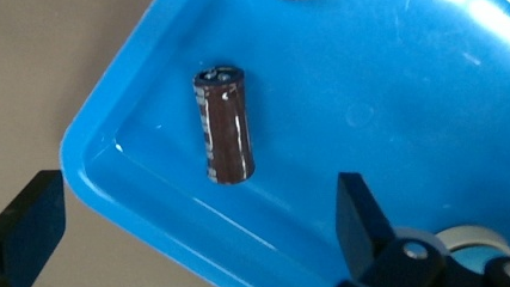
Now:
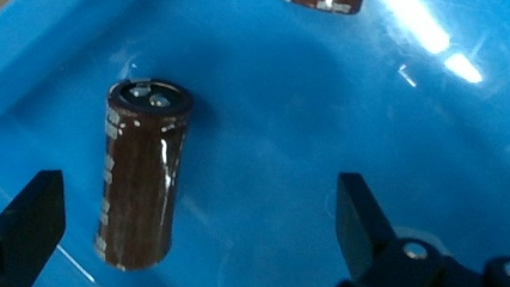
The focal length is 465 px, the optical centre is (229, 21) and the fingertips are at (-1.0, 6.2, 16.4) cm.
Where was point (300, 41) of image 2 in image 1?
[297, 19]
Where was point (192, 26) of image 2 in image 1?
[231, 28]
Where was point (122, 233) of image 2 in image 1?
[223, 162]
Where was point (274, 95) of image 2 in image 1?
[291, 56]
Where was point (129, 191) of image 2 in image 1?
[220, 134]
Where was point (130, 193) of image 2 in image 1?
[221, 135]
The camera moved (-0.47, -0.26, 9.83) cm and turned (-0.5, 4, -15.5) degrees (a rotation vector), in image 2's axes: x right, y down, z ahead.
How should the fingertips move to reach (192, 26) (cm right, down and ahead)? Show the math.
Match in image 1: (231, 28)
Lens distortion: small
Without the rotation = (231, 28) rotated by (0.5, -4, 15.5) degrees = (197, 20)
Disparity in y = 20 - 26 = -6 px, too small to triangulate
Depth: about 16.4 cm
Right of the camera = (x - centre x) * depth / focal length = (192 - 229) * 16.4 / 465 = -1.3 cm
Down from the camera = (y - centre y) * depth / focal length = (26 - 21) * 16.4 / 465 = 0.2 cm
From the fingertips = (right, down, depth) - fingertips = (-1.3, 0.2, 16.4) - (-1.0, 6.2, 16.4) = (-0.3, -6.0, 0.0) cm
If I closed now, would that point be between the fingertips? no
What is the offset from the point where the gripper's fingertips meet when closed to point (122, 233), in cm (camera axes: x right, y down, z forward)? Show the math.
Match in image 1: (223, 162)
Lens distortion: small
Without the rotation = (223, 162) rotated by (0.5, -4, 15.5) degrees = (154, 147)
Disparity in y = 147 - 233 = -86 px
Pixels from centre = 147 - 21 = 126 px
Depth = (focal length * move down - pixels from centre * move ahead) / disparity = (465 * (-0.26) - 126 * 9.83) / (-86) = (-120.9 - 1238.58) / (-86) = -1359.48 / (-86) = 15.8 cm
Right of the camera = (x - centre x) * depth / focal length = (122 - 229) * 15.8 / 465 = -3.6 cm
Down from the camera = (y - centre y) * depth / focal length = (233 - 21) * 15.8 / 465 = 7.2 cm
From the fingertips = (right, down, depth) - fingertips = (-3.6, 7.2, 15.8) - (-1.0, 6.2, 16.4) = (-2.6, 1.0, -0.6) cm
If I closed now, would that point be between the fingertips? maybe
